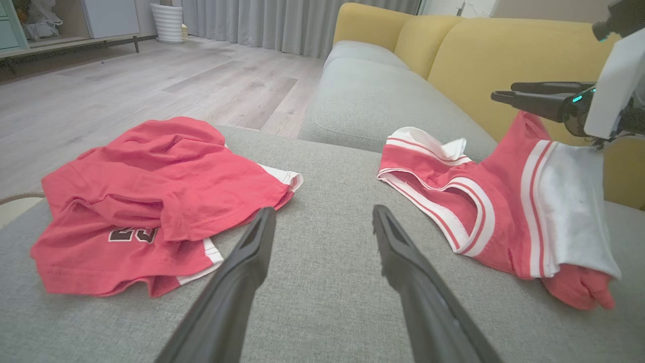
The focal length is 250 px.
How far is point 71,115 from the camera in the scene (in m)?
1.105

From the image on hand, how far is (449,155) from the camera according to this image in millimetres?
367

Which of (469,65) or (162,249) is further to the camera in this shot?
(469,65)

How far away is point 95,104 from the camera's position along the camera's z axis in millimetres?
1228

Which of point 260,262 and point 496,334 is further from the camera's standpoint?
point 496,334

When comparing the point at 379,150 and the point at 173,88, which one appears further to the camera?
the point at 173,88

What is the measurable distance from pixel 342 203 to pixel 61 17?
262.4 centimetres

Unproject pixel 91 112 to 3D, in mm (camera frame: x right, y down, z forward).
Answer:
(-1130, -394, 1156)

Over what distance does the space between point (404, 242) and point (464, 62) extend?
1285 mm

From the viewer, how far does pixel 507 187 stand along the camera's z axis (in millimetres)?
262

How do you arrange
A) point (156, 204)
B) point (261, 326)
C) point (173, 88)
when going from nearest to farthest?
1. point (261, 326)
2. point (156, 204)
3. point (173, 88)

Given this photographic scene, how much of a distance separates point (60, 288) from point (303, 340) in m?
0.171

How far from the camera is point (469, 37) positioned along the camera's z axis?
1.060m

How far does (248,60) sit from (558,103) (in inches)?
114.12

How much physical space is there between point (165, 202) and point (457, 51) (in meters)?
1.389

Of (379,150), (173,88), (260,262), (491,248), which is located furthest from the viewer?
(173,88)

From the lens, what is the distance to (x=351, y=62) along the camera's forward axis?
1.263m

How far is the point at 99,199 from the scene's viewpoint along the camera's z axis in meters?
0.193

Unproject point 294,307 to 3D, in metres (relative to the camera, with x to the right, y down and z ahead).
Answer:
(-0.022, 0.087, 0.185)

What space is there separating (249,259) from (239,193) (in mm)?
193

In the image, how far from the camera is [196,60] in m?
2.238

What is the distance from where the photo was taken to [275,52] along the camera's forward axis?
127.03 inches

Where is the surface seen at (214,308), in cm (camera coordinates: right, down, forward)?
(-2.8, 3.0, 6.3)
